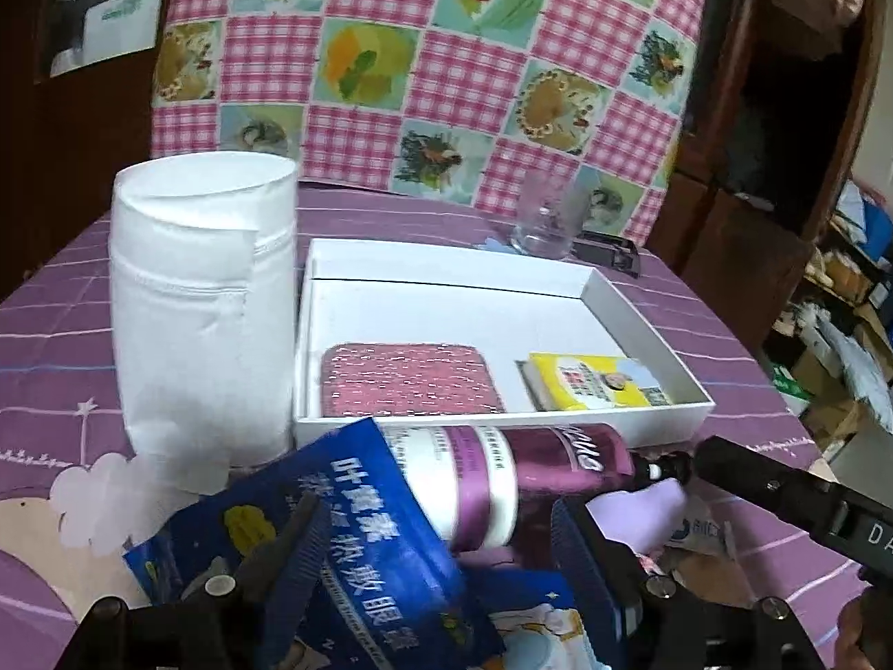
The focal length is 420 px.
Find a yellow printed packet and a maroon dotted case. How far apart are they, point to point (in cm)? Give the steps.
Yellow printed packet: pixel (595, 382), depth ~ 26.6 cm
Maroon dotted case: pixel (410, 378), depth ~ 24.2 cm
Gap across the image ~ 12.0 cm
Depth gap = 26.6 - 24.2 = 2.4 cm
Distance = sqrt(gap across the image**2 + depth gap**2) = sqrt(12.0**2 + 2.4**2) = 12.2 cm
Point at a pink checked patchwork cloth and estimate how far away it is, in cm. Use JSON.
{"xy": [444, 48], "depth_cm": 37.6}
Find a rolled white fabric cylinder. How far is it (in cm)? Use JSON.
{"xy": [203, 316], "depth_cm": 13.5}
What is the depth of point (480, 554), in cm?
18.9
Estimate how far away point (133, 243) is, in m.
0.111
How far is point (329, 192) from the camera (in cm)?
50.7
